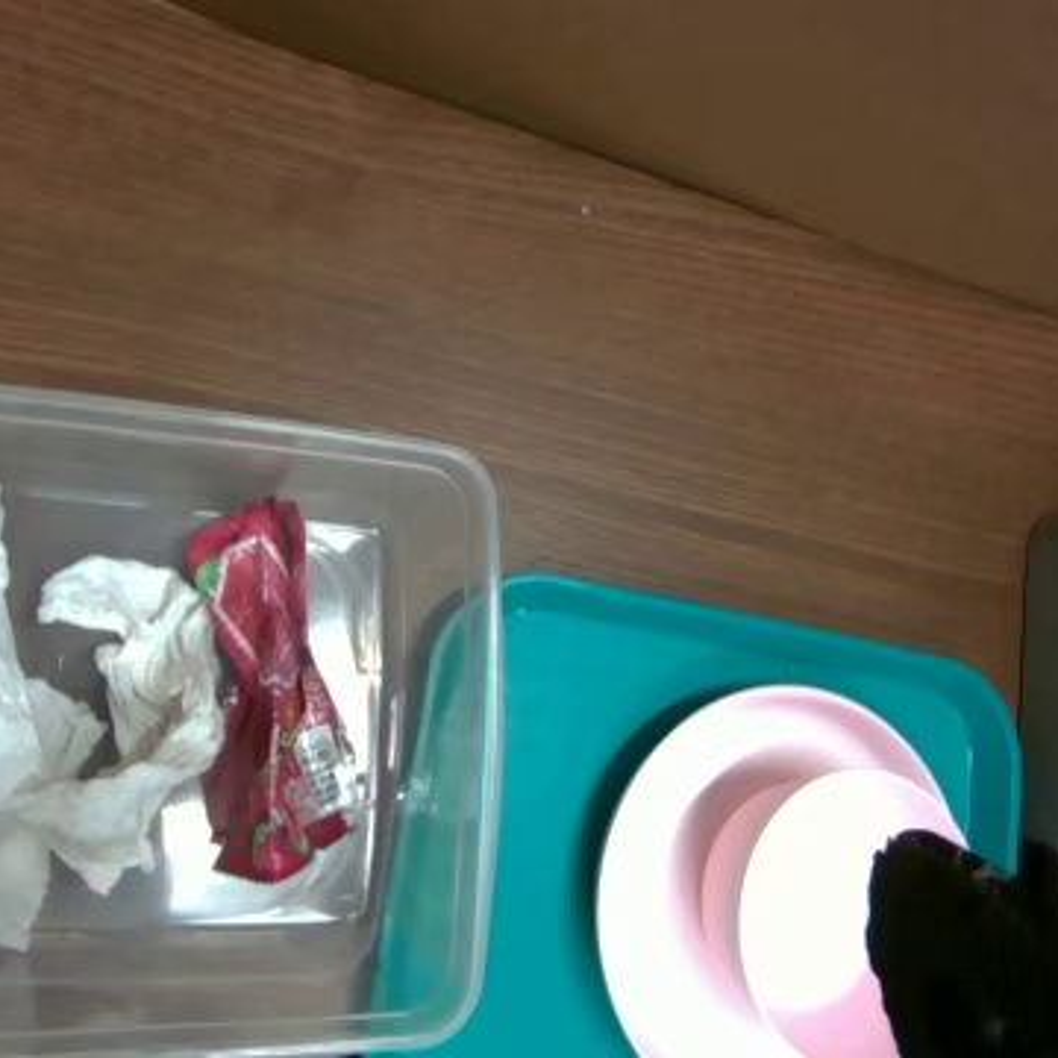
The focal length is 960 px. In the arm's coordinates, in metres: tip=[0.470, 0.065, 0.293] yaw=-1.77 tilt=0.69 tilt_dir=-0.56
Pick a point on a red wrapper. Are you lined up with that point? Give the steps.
Red wrapper: pixel (277, 783)
Where the gripper would land, going straight down: (213, 747)
Offset right in the picture ≈ 0.023 m
Offset up in the picture ≈ -0.014 m
Picture right, in the arm's axes = (cos(yaw), sin(yaw)) = (cos(-1.77), sin(-1.77)) = (-0.198, -0.980)
Picture up, in the arm's axes = (-sin(yaw), cos(yaw)) = (0.980, -0.198)
Move = offset right × picture right + offset up × picture up = 0.023 × (-0.198, -0.980) + (-0.014) × (0.980, -0.198) = (-0.018, -0.020) m
New position = tip + move = (0.470, 0.065) + (-0.018, -0.020) = (0.452, 0.045) m
Length of the move = √((-0.018)² + (-0.020)²) = 0.027 m
Lined up (within 0.02 m)? 0.027 ≥ 0.02, so no
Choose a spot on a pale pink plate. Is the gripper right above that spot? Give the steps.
Pale pink plate: pixel (774, 736)
Where the gripper would land, going straight down: (213, 747)
Offset right in the picture ≈ 0.249 m
Offset up in the picture ≈ 0.003 m
Picture right, in the arm's axes = (cos(yaw), sin(yaw)) = (cos(-1.77), sin(-1.77)) = (-0.198, -0.980)
Picture up, in the arm's axes = (-sin(yaw), cos(yaw)) = (0.980, -0.198)
Move = offset right × picture right + offset up × picture up = 0.249 × (-0.198, -0.980) + 0.003 × (0.980, -0.198) = (-0.046, -0.245) m
New position = tip + move = (0.470, 0.065) + (-0.046, -0.245) = (0.424, -0.180) m
Length of the move = √((-0.046)² + (-0.245)²) = 0.249 m
Lined up (within 0.02 m)? 0.249 ≥ 0.02, so no
